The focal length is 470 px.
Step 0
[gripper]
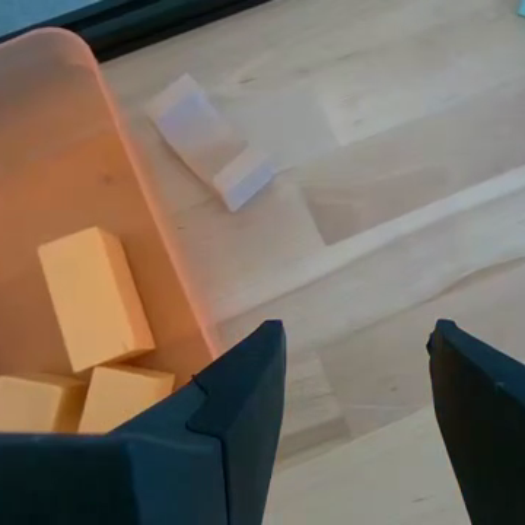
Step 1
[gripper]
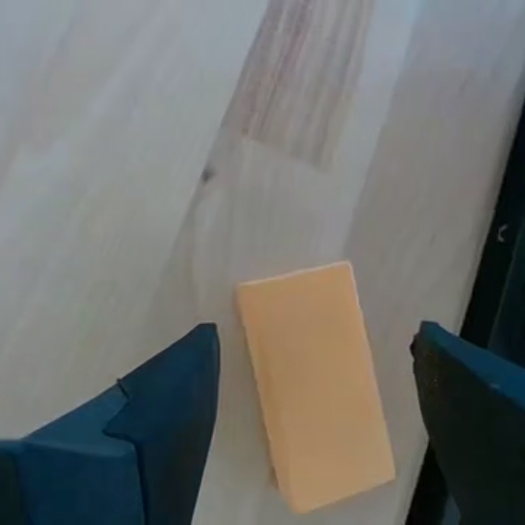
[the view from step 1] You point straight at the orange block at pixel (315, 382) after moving 0.3 cm to the right and 1.7 cm down.
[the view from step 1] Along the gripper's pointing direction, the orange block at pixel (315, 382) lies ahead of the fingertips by 1.3 cm.
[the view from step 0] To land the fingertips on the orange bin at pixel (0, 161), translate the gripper 17.9 cm to the left, 2.3 cm up and 16.2 cm forward.
